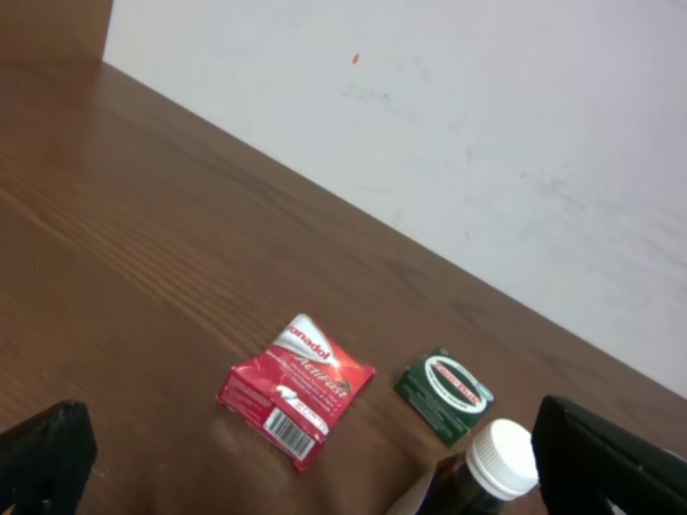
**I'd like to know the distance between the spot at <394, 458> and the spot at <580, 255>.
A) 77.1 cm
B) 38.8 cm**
B

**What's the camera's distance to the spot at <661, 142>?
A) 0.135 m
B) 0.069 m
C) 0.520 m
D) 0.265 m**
C

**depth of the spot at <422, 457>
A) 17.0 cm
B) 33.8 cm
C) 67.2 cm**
B

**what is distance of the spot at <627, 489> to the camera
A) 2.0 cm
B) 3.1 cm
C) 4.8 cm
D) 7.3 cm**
D

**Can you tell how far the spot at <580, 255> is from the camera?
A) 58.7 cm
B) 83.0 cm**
A

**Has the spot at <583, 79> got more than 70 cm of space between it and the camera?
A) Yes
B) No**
B

